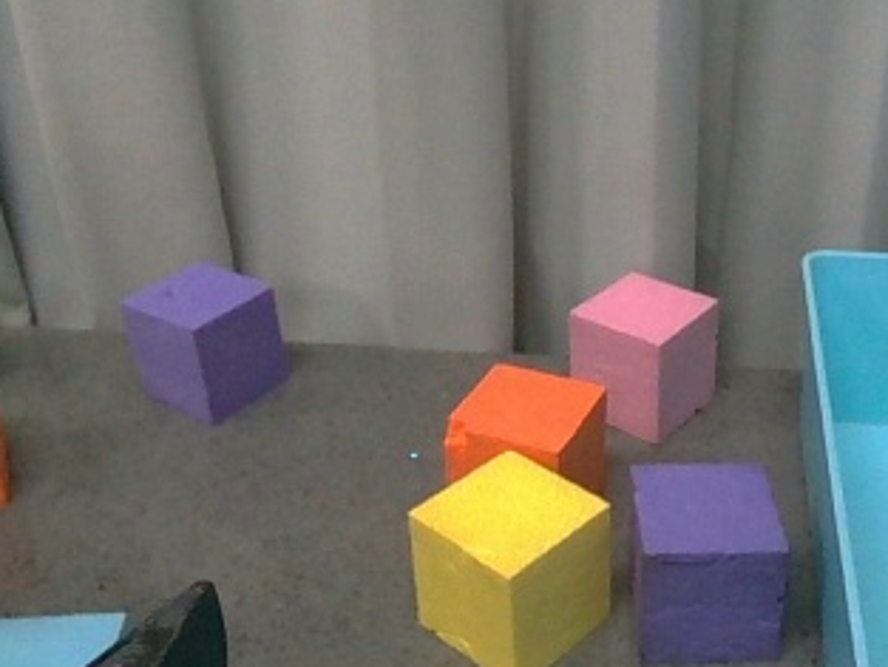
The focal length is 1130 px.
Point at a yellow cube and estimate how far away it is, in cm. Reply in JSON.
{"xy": [512, 543], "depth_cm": 44.1}
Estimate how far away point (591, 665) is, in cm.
46.8
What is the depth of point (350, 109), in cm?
62.8
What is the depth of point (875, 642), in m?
0.476
